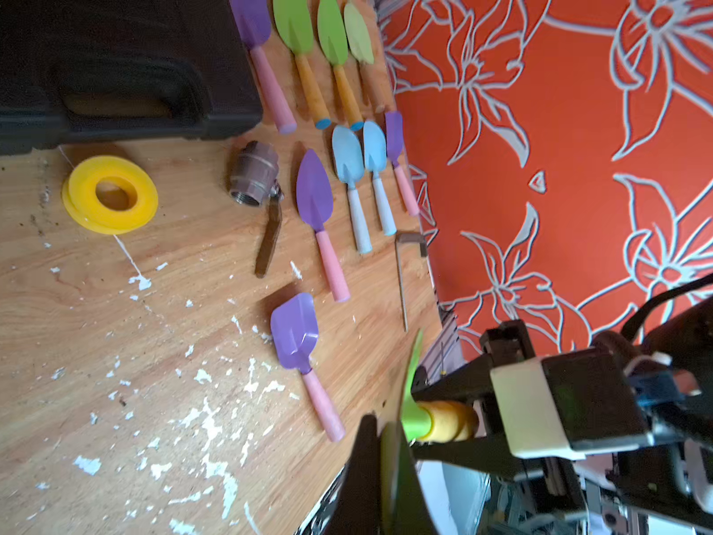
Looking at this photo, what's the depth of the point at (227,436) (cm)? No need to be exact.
Approximately 34 cm.
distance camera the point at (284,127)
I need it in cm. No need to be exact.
That's 39 cm.
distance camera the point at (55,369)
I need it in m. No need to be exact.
The camera is 0.25 m from the point at (55,369).
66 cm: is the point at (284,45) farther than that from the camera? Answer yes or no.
No.
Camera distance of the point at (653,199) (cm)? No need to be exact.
It's about 50 cm away.
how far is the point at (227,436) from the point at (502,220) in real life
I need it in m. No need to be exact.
About 0.64 m, straight-line.
